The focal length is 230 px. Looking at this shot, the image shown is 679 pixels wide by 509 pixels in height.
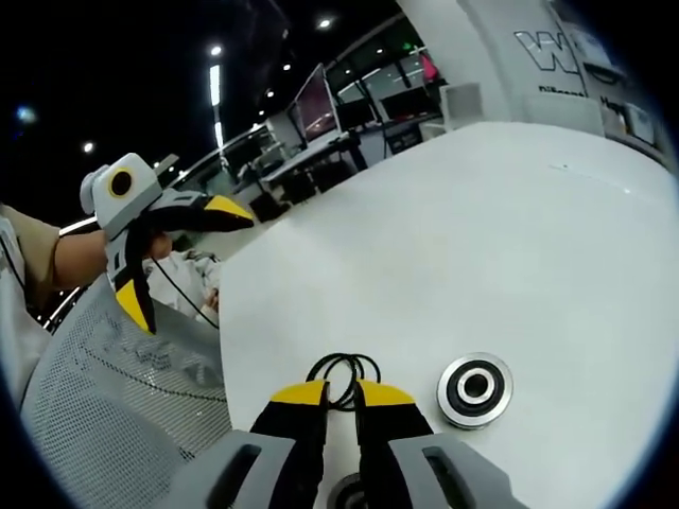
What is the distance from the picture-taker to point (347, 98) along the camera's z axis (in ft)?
10.160

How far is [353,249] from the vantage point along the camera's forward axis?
10.75 inches

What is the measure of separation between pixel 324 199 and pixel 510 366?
1.520 ft

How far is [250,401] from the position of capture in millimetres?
157

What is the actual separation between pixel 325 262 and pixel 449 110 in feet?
5.307

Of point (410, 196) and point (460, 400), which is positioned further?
point (410, 196)

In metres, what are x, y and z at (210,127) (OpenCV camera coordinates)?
(-2.305, -2.475, 2.860)

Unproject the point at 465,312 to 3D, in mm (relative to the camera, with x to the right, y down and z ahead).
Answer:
(90, 32, 145)

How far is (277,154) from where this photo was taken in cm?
301.9

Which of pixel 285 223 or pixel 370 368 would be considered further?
pixel 285 223

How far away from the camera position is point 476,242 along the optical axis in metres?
0.193

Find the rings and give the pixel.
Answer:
[340, 371]

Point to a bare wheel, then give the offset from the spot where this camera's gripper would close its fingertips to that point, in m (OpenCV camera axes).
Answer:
(475,390), offset (0.063, 0.000, -0.039)

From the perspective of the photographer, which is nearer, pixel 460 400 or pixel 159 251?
pixel 460 400

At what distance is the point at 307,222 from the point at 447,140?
0.495 metres

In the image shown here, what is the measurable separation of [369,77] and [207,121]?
2.734 meters

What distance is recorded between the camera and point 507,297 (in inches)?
5.31

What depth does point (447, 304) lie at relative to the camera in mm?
158

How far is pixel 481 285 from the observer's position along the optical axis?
155 mm
